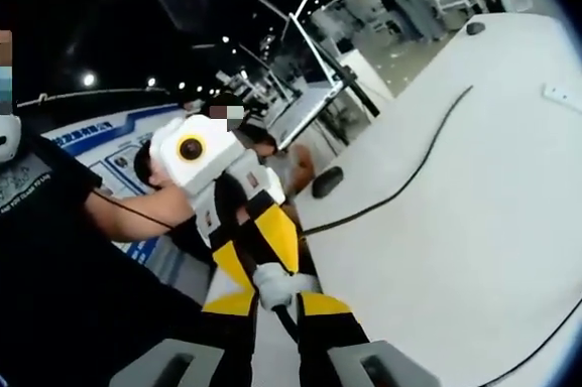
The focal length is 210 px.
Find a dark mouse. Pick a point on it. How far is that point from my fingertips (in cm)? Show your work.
Where the fingertips would meet: at (275, 287), depth ~ 12.5 cm
Dark mouse: at (323, 185), depth ~ 51.4 cm
Ahead = object depth - fingertip depth = 51.4 - 12.5 = 38.9 cm
Right of the fingertips ~ 12.8 cm
Down from the fingertips ~ -7.2 cm
Straight-line distance = sqrt(ahead**2 + right**2 + down**2) = sqrt(38.9**2 + 12.8**2 + (-7.2)**2) = 41.6 cm
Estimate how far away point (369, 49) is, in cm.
373.1
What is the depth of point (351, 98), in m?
1.809
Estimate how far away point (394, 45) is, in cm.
277.2
